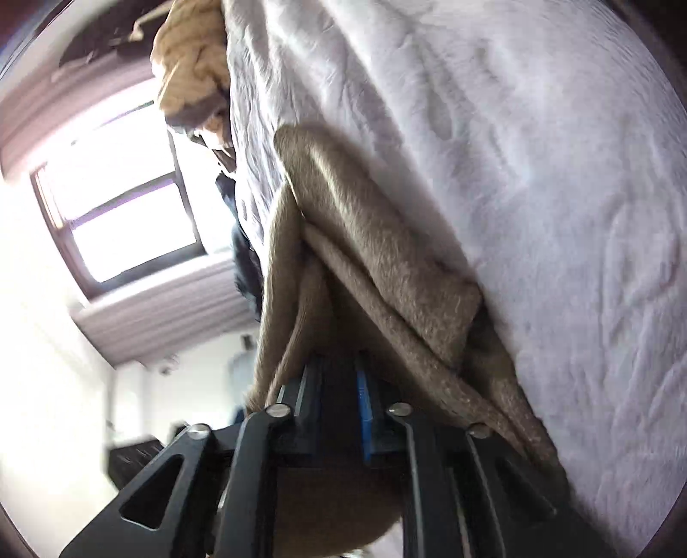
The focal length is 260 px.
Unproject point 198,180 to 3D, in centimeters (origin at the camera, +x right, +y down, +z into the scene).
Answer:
(-91.5, -74.0, 143.1)

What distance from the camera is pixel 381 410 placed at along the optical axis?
78 millimetres

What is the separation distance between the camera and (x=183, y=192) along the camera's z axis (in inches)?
59.58

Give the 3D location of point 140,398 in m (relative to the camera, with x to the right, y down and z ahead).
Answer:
(-1.724, 0.910, 1.680)

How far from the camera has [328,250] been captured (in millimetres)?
106

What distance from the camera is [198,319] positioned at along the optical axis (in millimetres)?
2088

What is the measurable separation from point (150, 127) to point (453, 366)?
2015 millimetres

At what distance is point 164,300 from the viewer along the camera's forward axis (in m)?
1.814

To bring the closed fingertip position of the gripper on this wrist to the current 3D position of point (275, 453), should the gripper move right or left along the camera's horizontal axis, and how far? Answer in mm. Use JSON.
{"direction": "left", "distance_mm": 19}

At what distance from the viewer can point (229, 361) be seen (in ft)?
6.897

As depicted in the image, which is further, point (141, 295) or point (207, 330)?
point (207, 330)

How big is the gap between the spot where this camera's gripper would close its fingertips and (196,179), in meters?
1.770

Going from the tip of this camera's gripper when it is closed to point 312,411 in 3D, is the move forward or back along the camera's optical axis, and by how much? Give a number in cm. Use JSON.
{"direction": "back", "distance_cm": 5.2}

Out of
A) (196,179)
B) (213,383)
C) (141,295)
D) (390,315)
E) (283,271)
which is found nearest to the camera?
(390,315)

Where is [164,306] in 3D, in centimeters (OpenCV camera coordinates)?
(-144.3, 10.4, 184.9)

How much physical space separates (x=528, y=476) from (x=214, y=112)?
23.93 inches

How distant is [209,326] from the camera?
220.7cm

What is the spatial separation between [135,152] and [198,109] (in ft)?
5.107

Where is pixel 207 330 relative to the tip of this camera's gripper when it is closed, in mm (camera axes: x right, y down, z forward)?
(-1221, 303, 2093)

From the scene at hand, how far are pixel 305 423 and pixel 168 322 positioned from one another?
7.898ft

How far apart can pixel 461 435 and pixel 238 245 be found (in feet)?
2.909

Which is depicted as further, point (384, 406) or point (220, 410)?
point (220, 410)

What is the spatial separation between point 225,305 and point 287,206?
223.9 centimetres

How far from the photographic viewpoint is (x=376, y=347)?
0.106 metres

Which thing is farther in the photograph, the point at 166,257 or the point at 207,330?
the point at 207,330

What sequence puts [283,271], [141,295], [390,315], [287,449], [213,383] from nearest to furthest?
[287,449]
[390,315]
[283,271]
[141,295]
[213,383]

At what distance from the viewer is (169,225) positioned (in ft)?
5.627
